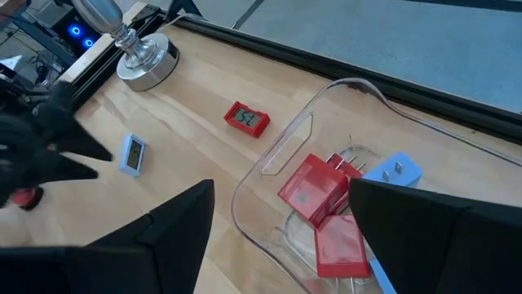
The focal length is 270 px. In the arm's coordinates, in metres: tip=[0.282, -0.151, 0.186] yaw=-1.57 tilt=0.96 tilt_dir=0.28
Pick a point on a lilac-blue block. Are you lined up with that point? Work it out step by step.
Lilac-blue block: pixel (395, 173)
Spot straight below the gripper: (338, 253)
Error right in the picture ≈ 0.062 m
Error up in the picture ≈ 0.060 m
Picture right, in the arm's axes = (cos(yaw), sin(yaw)) = (cos(-1.57), sin(-1.57)) = (0.001, -1.000)
Picture up, in the arm's axes = (-sin(yaw), cos(yaw)) = (1.000, 0.001)
Move = error right × picture right + error up × picture up = 0.062 × (0.001, -1.000) + 0.060 × (1.000, 0.001) = (0.060, -0.062) m
Target = tip + move = (0.282, -0.151) + (0.060, -0.062) = (0.342, -0.213) m
Distance to move = √(0.060² + (-0.062)²) = 0.086 m
Lined up (within 0.02 m)? 0.086 ≥ 0.02, so no
